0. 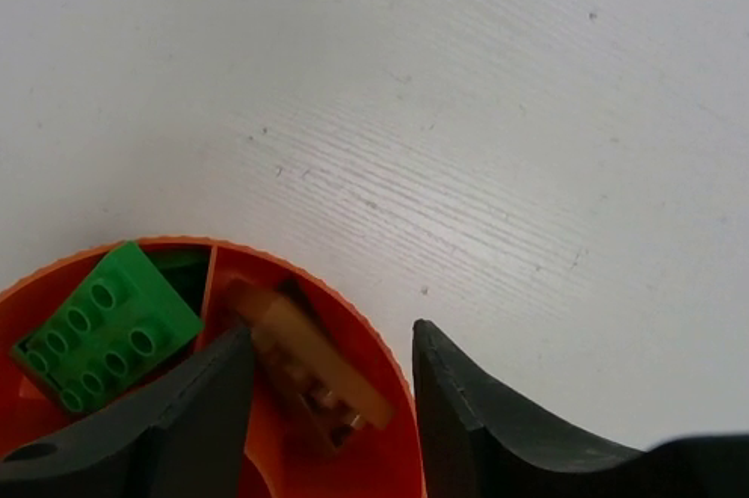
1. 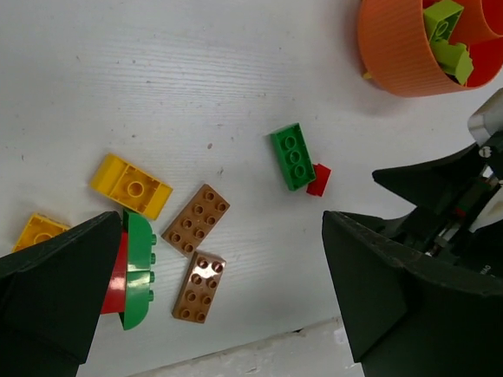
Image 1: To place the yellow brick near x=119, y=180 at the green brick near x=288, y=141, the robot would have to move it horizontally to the right in the image.
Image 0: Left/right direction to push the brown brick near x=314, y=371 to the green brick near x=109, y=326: left.
